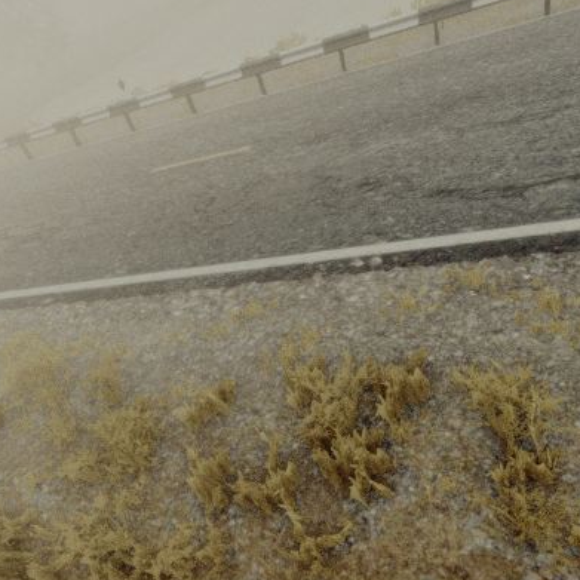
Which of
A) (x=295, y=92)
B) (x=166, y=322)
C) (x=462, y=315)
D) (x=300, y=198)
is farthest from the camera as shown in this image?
(x=295, y=92)

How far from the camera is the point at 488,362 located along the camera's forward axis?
402 cm

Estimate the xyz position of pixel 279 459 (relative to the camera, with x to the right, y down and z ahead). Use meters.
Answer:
(-0.09, 1.40, 3.79)

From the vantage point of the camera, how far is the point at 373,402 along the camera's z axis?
4000mm

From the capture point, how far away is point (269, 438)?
3983 mm

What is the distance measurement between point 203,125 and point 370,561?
34.0 ft

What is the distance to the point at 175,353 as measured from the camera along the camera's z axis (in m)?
5.26

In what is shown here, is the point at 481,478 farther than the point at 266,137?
No

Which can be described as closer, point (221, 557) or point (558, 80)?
point (221, 557)

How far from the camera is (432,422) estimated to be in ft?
12.2

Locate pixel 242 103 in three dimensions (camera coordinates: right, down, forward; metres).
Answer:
(-1.22, -4.54, 12.07)

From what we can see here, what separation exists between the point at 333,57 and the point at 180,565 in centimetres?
1327

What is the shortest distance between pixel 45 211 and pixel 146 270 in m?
4.64

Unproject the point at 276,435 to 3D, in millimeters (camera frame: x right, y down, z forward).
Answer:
(-117, 1196, 3788)

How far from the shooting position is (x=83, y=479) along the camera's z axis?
4152 millimetres

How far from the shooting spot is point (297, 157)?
7954mm

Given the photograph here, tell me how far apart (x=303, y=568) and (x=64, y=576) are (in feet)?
6.60

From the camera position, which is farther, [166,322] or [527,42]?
[527,42]

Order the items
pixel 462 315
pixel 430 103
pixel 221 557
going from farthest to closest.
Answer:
pixel 430 103 → pixel 462 315 → pixel 221 557

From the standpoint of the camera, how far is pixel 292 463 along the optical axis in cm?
343

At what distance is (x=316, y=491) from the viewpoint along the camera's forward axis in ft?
11.4

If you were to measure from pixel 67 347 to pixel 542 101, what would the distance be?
7061mm
